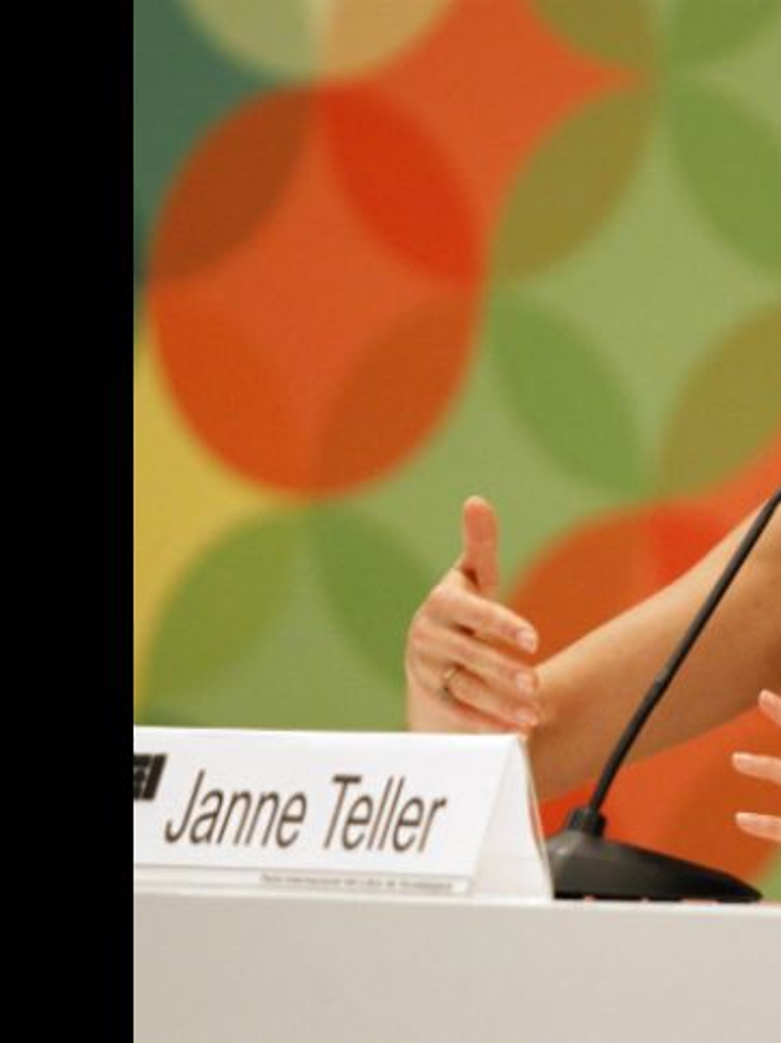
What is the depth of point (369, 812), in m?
5.073
